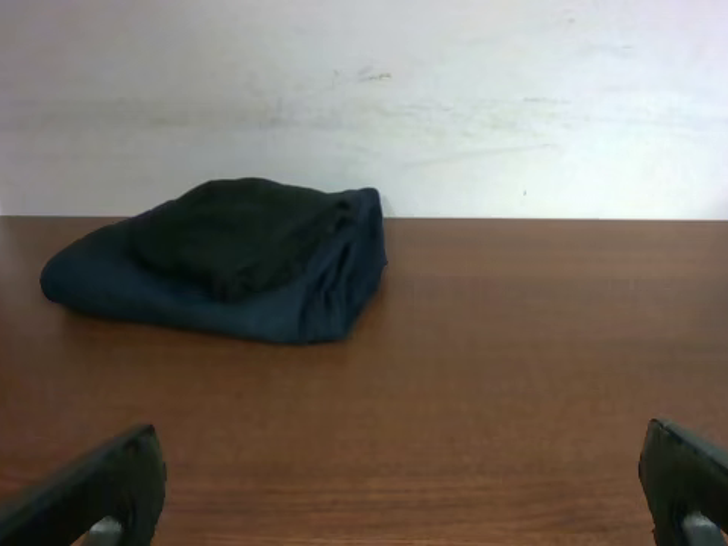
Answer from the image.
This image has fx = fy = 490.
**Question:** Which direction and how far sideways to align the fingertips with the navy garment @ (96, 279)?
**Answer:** Something like 25.9 centimetres to the left.

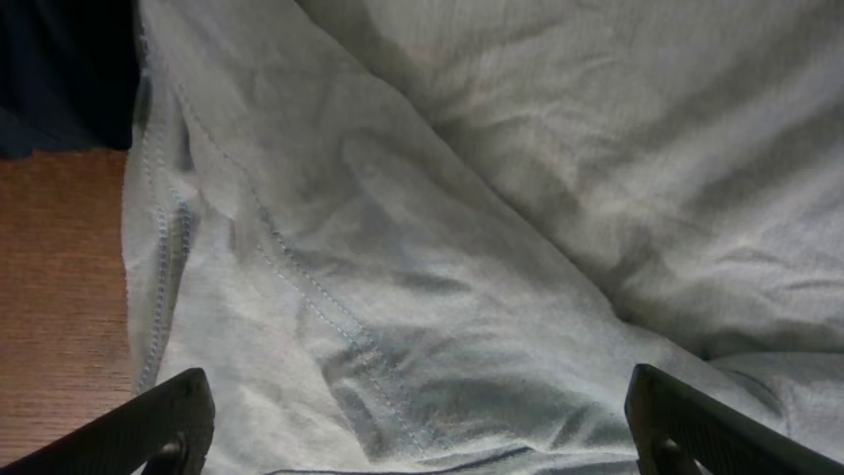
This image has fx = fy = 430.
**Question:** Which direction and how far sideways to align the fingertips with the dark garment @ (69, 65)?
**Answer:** Something like 8.3 centimetres to the left.

